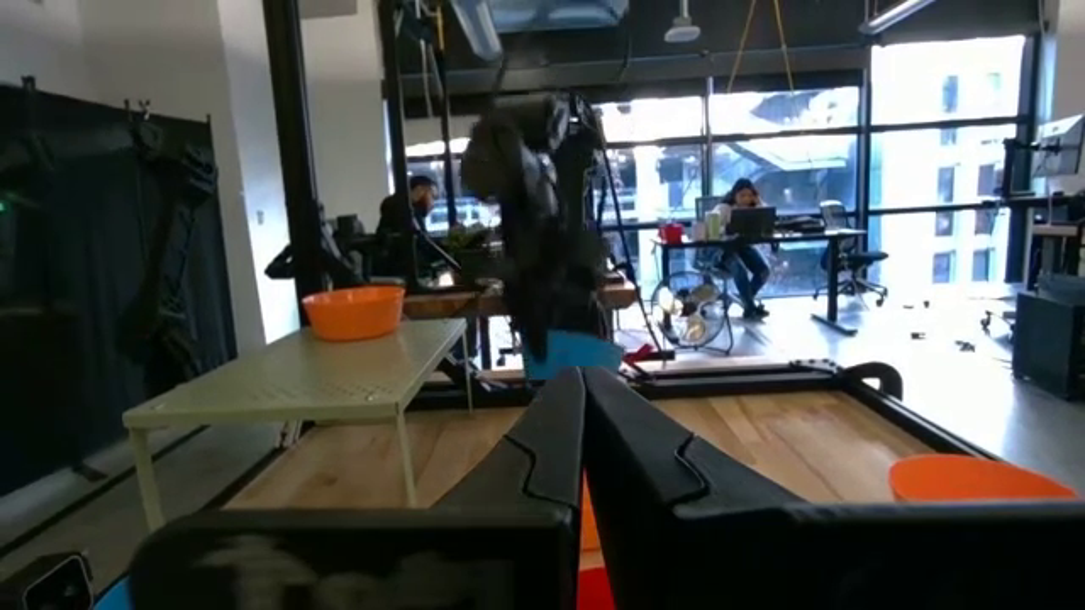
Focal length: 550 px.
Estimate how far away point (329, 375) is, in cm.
49.0
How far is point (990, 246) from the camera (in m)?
4.292
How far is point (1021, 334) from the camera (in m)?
3.153
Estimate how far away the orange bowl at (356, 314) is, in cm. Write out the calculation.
True size ≈ 10.3 cm
Edges: (311, 320), (400, 307)
Apparent size = √((400 − 311)² + (320 − 307)²) = 90 px
Depth = focal length × true size ÷ apparent size = 550 × 10.3 ÷ 90 = 62.9 cm
